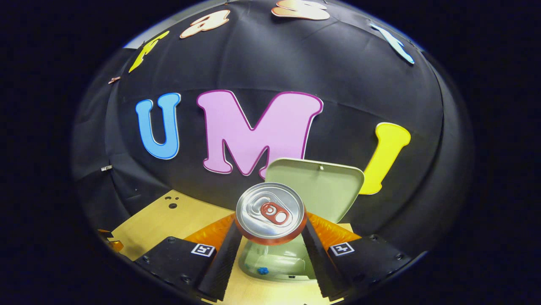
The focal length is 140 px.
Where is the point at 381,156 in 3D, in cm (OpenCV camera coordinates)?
(33.1, -0.2, 31.3)

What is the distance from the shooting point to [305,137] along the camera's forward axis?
1.115 feet

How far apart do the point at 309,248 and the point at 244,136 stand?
33.3 cm

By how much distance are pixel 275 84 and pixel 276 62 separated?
6.9 cm

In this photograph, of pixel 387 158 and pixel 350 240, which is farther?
pixel 387 158

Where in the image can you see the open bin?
(274, 260)

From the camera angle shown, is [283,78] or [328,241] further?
[283,78]

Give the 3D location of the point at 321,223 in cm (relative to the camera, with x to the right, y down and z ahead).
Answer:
(4.7, 7.0, 10.6)

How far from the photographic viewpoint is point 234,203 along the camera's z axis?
549 millimetres

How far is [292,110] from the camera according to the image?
12.28 inches

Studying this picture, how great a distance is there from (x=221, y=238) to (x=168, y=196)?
0.87 meters

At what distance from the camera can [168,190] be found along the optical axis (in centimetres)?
70.3

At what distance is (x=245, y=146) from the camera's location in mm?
378

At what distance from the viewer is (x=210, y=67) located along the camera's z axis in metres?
0.28

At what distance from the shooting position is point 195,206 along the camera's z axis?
62.4 centimetres

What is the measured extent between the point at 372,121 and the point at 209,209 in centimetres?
81.4

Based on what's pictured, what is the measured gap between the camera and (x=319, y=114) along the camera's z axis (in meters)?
0.30

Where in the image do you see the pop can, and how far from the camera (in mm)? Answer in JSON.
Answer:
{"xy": [270, 212], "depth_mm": 89}

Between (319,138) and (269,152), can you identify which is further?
(269,152)
